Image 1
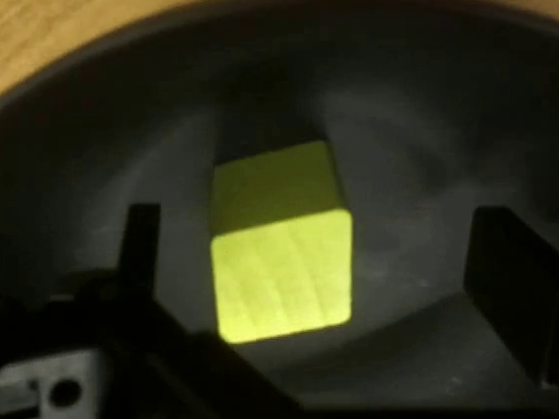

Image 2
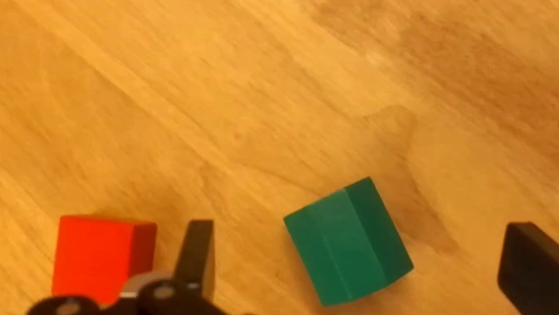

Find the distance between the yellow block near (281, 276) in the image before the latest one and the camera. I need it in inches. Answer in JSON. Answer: {"value_in": 5.7}
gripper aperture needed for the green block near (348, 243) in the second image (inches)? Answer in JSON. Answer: {"value_in": 1.5}
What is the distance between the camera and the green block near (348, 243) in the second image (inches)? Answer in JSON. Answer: {"value_in": 7.6}
